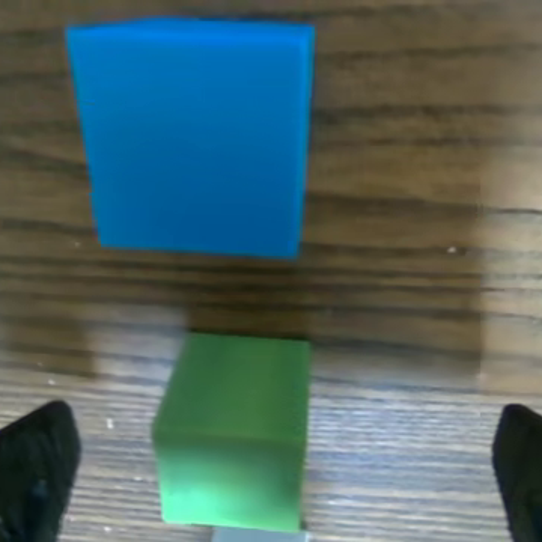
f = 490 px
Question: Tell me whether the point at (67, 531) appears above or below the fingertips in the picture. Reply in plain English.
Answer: The point at (67, 531) appears below the fingertips in the picture.

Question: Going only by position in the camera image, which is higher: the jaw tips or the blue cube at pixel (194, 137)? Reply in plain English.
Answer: In the camera image, the blue cube at pixel (194, 137) appears higher than the jaw tips.

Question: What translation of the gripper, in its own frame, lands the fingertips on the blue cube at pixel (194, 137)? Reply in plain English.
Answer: Roughly 1.1 cm left, 6.1 cm up and 1.3 cm back.

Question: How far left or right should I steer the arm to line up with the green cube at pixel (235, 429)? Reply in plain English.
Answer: I'd say 0.9 cm left.

